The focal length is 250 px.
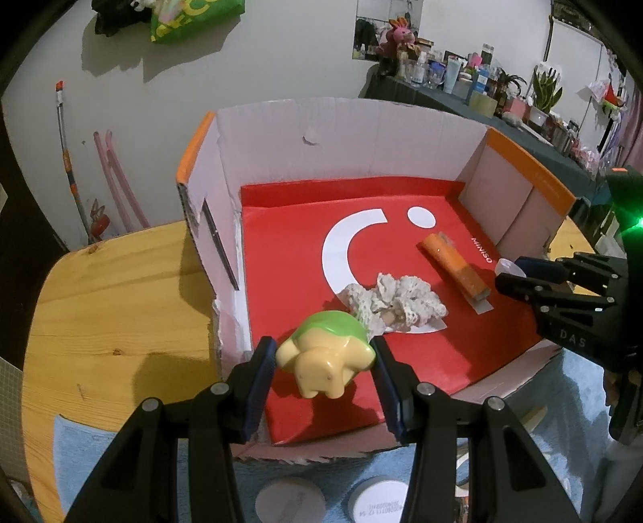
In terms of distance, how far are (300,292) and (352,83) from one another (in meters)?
1.06

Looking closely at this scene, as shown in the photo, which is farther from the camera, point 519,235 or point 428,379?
point 519,235

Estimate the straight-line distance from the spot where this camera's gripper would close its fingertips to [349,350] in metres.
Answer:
0.03

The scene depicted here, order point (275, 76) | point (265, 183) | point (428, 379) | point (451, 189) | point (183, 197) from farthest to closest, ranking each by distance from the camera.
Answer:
point (275, 76), point (451, 189), point (265, 183), point (428, 379), point (183, 197)

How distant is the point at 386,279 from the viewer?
0.15 m

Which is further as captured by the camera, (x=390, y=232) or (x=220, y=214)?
(x=390, y=232)

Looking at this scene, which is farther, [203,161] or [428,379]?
[428,379]

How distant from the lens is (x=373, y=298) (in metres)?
0.15

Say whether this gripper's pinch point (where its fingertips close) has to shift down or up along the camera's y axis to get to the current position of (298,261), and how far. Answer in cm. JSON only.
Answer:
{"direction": "up", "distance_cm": 4.9}

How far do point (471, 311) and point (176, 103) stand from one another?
3.632 feet

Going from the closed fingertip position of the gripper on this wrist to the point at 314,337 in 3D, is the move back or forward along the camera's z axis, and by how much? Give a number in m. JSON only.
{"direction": "back", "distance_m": 0.028}

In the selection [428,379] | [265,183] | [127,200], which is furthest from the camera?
[127,200]

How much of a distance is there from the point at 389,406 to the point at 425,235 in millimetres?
188

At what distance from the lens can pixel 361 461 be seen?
112mm

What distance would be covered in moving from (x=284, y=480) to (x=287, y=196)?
22.2 centimetres

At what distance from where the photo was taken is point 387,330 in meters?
0.15

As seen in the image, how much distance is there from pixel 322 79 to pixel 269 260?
3.217ft

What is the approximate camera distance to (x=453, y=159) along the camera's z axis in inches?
8.70

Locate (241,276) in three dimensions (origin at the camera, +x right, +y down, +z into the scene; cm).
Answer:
(-6.4, -0.3, 18.7)

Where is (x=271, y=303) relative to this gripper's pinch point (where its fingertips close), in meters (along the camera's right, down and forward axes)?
(-0.036, -0.017, 0.042)

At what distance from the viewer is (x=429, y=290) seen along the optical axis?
0.15m

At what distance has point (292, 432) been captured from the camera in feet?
0.40

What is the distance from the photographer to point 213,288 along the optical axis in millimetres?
125

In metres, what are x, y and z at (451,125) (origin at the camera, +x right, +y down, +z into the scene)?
(0.130, -0.154, 0.187)

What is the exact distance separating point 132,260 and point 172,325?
10.2 centimetres

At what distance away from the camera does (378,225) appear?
226 mm

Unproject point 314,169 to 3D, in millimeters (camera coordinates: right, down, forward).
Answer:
(-7, -99, 207)
